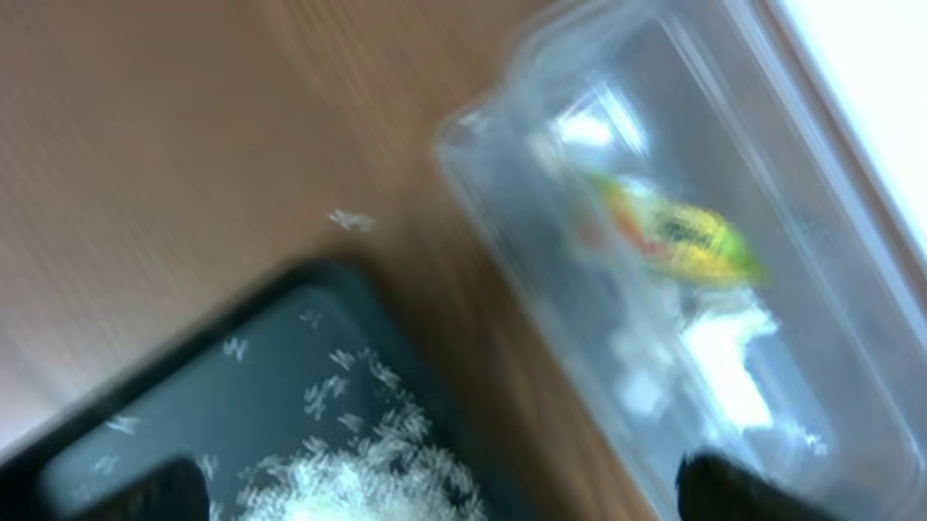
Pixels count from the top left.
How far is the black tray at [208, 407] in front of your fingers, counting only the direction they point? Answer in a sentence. The gripper's remaining advance to be level with the black tray at [208, 407] is 139 mm.
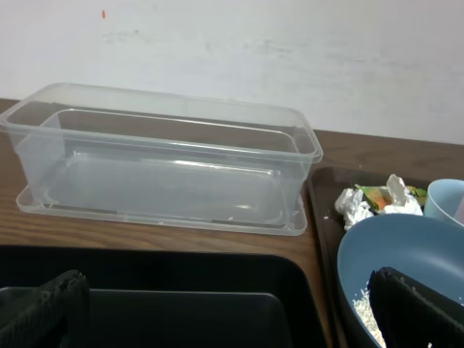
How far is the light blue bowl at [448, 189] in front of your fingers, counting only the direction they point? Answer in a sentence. The gripper's remaining advance to be level with the light blue bowl at [448, 189] is 284 mm.
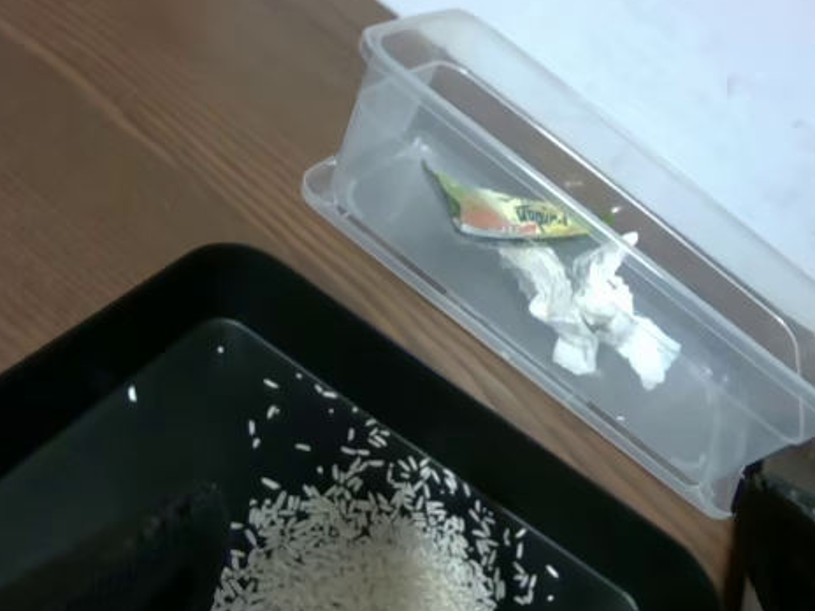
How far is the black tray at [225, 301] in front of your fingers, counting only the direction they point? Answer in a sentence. The gripper's remaining advance to be level with the black tray at [225, 301] is 159 mm.
